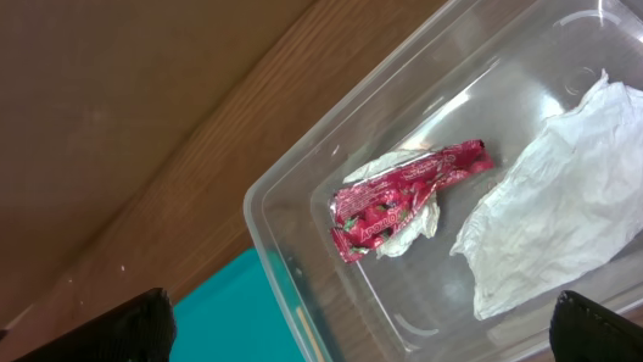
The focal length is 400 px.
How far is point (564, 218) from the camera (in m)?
0.27
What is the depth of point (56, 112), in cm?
39.2
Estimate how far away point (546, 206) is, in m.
0.28
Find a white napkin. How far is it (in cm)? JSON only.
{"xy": [611, 157], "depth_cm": 26.3}
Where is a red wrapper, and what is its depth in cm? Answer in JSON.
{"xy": [376, 205], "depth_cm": 31.7}
